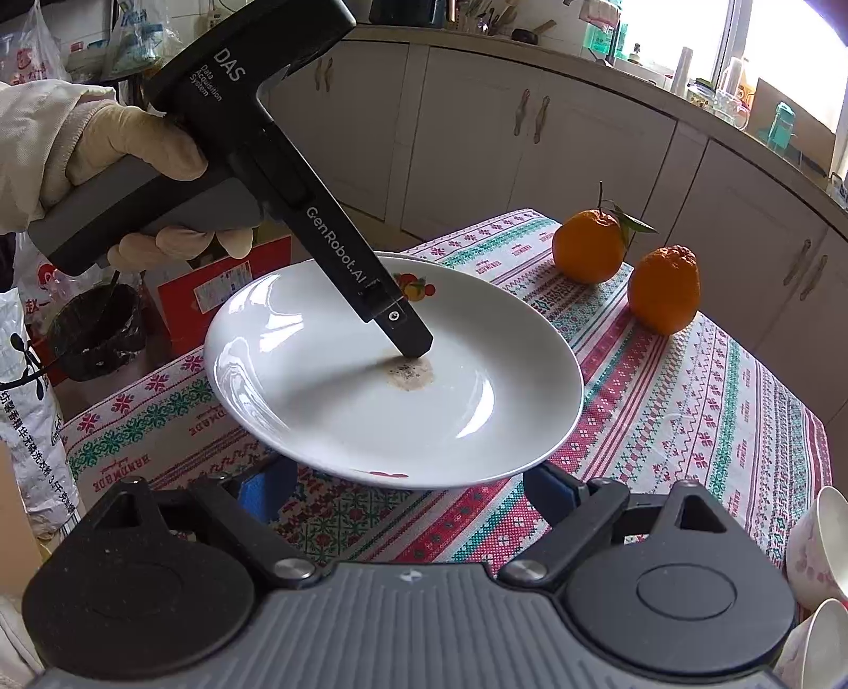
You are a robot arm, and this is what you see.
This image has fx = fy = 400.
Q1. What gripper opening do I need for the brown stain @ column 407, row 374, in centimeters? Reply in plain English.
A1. To fit around the brown stain @ column 407, row 374, the fingers should spread 2 centimeters.

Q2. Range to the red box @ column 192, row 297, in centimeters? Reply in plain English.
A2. The estimated depth of the red box @ column 192, row 297 from the camera is 68 centimeters.

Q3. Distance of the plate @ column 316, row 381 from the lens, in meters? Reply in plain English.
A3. The camera is separated from the plate @ column 316, row 381 by 0.16 meters.

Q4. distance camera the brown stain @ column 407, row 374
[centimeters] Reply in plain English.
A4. Seen from the camera, the brown stain @ column 407, row 374 lies at a depth of 17 centimeters.

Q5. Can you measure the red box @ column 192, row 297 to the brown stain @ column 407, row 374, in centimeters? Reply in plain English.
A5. A straight line from the red box @ column 192, row 297 to the brown stain @ column 407, row 374 would be 67 centimeters long.

